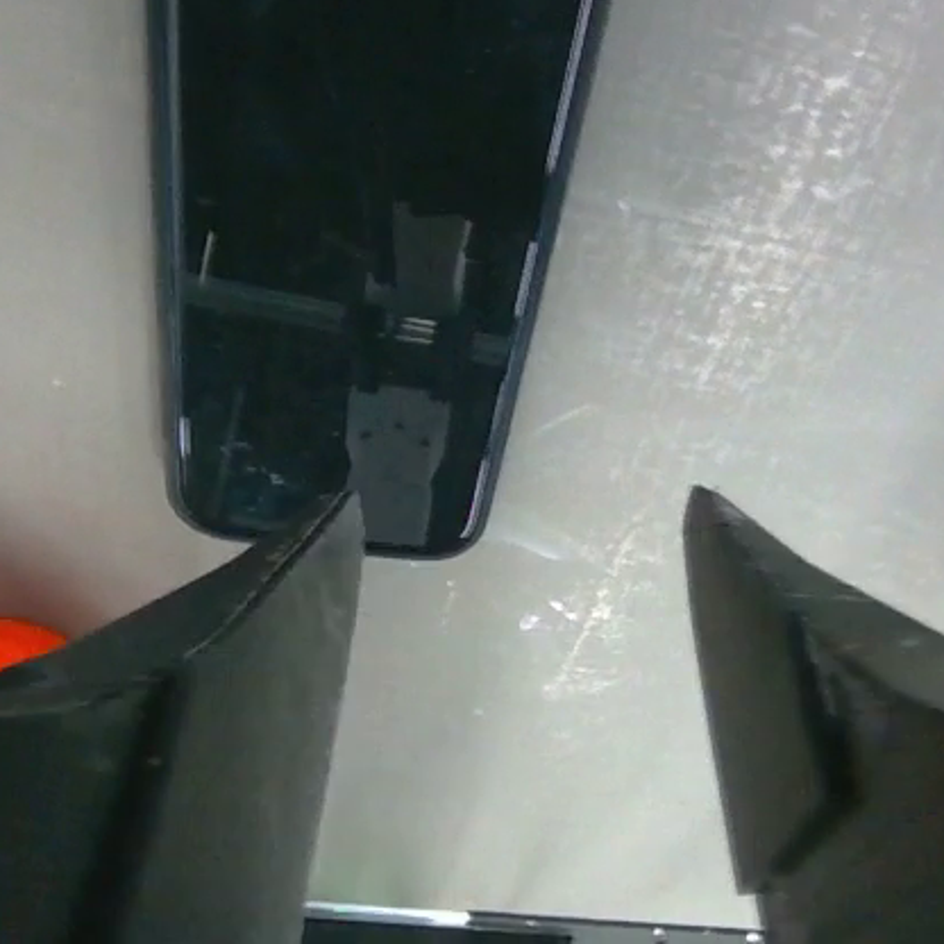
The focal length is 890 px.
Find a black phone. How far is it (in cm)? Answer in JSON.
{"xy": [377, 26], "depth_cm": 15.0}
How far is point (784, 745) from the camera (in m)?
0.090
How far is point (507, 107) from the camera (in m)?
0.159
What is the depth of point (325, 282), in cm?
17.8
